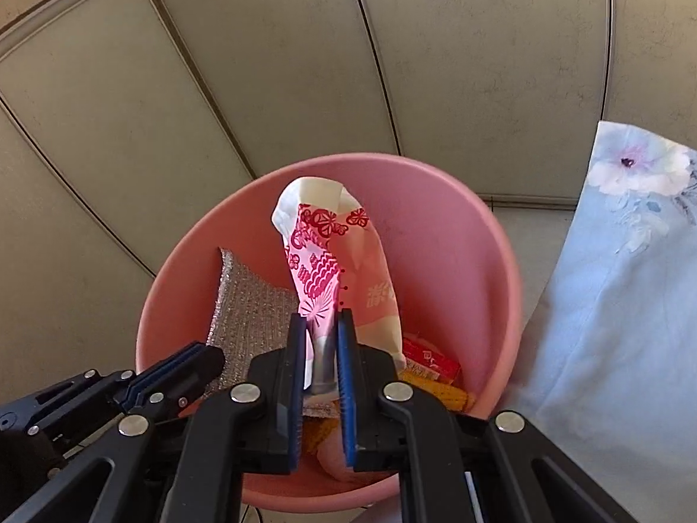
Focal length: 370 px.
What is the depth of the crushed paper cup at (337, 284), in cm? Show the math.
Real span ≈ 3.5 cm
Edge pixels: (298, 292), (389, 275)
Apparent span = sqrt((389 - 298)^2 + (292 - 275)^2) = 93 px
Distance = focal length * real span / apparent span = 370 * 3.5 / 93 = 13.9 cm
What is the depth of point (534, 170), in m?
0.618
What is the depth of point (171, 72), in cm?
63.7
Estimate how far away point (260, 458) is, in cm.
6.5
